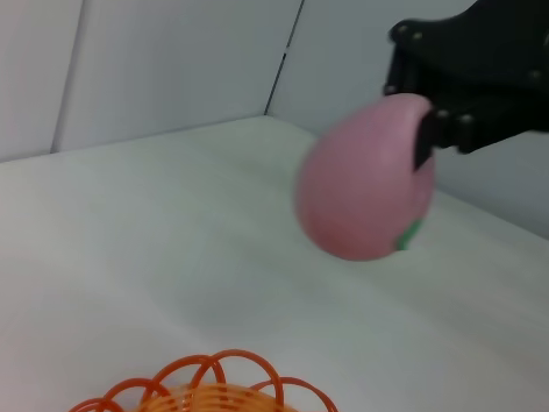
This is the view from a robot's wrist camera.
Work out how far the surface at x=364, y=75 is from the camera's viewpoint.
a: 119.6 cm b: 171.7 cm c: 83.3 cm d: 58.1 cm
c
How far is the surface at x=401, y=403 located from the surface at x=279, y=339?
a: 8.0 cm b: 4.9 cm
a
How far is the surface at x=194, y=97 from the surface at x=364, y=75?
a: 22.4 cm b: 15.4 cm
a
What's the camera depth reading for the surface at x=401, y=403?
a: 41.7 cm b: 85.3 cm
a
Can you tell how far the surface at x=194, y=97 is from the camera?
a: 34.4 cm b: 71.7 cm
b
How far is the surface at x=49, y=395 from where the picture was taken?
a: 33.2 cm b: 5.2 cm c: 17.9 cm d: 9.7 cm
a
